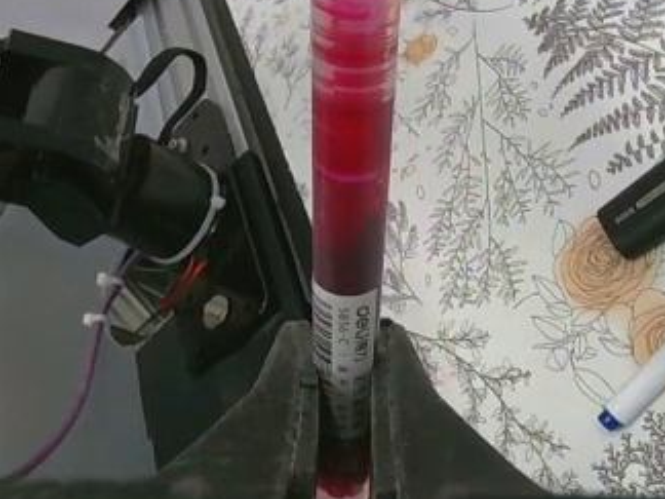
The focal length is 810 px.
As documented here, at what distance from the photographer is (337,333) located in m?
0.114

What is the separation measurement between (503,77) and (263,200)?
0.163 metres

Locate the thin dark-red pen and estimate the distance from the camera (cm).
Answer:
(354, 89), 9.2 cm

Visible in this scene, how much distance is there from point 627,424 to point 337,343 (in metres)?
0.184

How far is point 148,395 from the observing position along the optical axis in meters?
0.473

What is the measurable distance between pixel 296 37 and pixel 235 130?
71 mm

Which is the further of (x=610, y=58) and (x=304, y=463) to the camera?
(x=610, y=58)

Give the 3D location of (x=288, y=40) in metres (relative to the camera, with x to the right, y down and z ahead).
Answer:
(-0.028, -0.135, 0.518)

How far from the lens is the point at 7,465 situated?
1.843 feet

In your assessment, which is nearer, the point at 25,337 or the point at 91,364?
the point at 91,364

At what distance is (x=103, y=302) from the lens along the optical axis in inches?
21.43

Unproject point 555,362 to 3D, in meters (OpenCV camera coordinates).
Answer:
(0.082, 0.042, 0.297)

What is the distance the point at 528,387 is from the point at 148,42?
0.493 meters

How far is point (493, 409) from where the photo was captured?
1.008 feet

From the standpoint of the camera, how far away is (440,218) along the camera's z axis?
36.5 centimetres

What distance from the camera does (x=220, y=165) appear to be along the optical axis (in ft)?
1.662

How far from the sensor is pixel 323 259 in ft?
0.352

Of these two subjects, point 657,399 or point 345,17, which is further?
point 657,399
